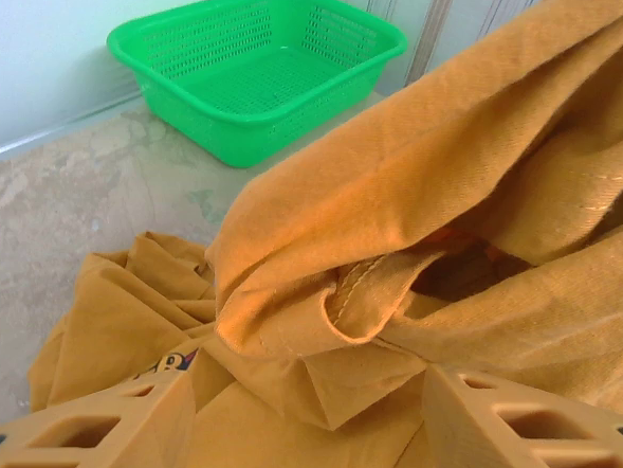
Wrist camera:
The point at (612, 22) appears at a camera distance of 7.4 cm.
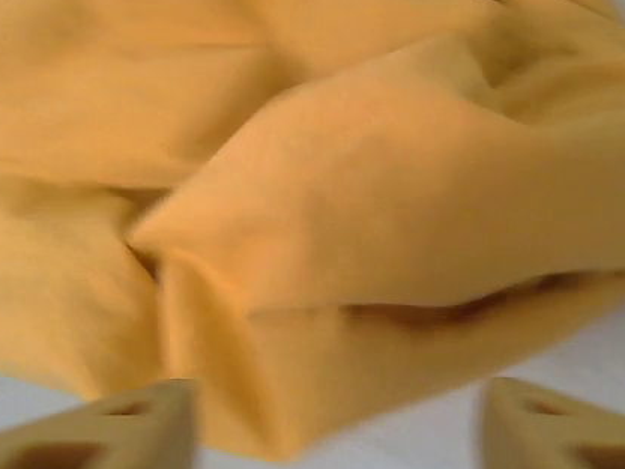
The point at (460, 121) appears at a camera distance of 14.3 cm.
